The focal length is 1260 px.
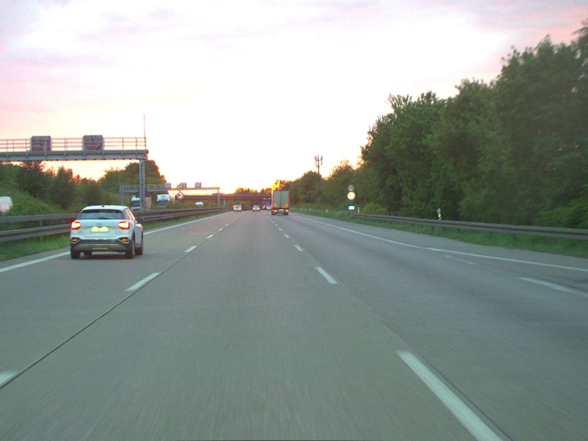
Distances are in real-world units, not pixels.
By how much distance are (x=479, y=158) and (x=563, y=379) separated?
69.0 metres

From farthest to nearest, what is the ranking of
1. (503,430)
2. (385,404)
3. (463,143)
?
(463,143) → (385,404) → (503,430)

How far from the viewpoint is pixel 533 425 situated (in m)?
8.94

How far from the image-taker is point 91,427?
8.68 m

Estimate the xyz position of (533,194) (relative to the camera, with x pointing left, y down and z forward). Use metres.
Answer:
(-11.89, -1.27, 62.70)

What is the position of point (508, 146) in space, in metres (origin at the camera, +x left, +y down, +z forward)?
(-12.17, -4.18, 71.60)

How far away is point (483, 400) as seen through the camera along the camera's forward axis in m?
10.1

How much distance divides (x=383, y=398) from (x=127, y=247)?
23.1 metres

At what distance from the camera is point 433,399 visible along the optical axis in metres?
10.1

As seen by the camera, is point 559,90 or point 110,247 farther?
point 559,90

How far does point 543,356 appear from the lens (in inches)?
509

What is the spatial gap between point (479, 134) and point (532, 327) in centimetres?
6277

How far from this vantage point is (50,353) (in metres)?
13.1

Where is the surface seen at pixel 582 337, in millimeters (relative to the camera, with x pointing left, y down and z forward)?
(-3375, 1359, 14813)

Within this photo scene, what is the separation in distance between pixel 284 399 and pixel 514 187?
61.9 m

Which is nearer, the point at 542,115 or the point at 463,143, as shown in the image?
the point at 542,115

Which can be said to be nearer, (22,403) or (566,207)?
(22,403)

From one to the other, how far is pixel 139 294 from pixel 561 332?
8.48m

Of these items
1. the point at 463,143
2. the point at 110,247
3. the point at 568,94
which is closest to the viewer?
the point at 110,247

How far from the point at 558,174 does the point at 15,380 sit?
168 ft

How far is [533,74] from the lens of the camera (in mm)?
57811

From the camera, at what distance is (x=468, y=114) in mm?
79274

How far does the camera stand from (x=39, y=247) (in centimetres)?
3870
